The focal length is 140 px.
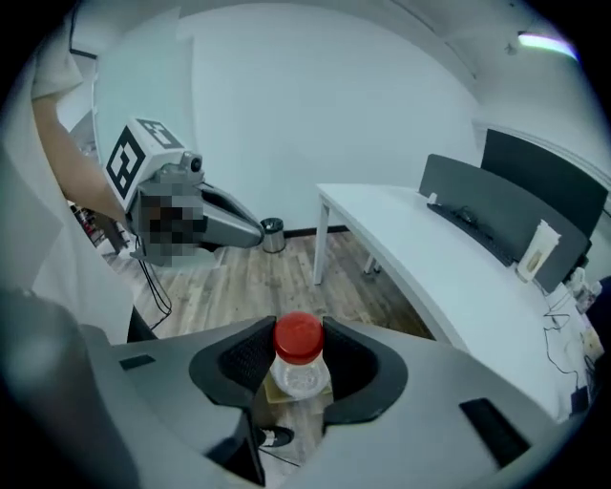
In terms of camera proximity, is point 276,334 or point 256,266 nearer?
point 276,334

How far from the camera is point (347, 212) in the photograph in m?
0.466

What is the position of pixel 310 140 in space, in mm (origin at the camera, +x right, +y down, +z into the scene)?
(67, -936, 1140)

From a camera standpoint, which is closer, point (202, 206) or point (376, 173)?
point (202, 206)

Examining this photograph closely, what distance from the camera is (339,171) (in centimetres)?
135.5

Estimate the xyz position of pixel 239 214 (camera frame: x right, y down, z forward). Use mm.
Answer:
(-78, -37, 165)

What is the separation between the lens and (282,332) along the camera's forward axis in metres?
0.087

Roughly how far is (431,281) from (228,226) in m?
0.348

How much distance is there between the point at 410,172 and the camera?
147.8 centimetres

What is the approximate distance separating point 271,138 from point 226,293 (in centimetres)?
136.4

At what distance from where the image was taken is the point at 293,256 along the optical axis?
4.711 ft

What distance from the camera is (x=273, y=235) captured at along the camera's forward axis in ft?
4.510

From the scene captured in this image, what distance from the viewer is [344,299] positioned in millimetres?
1036

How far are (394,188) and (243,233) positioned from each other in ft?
3.215

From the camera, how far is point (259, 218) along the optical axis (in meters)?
1.491

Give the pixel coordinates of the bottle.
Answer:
(301,375)

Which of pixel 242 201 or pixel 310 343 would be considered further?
pixel 242 201

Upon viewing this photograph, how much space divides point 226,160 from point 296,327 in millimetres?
1453
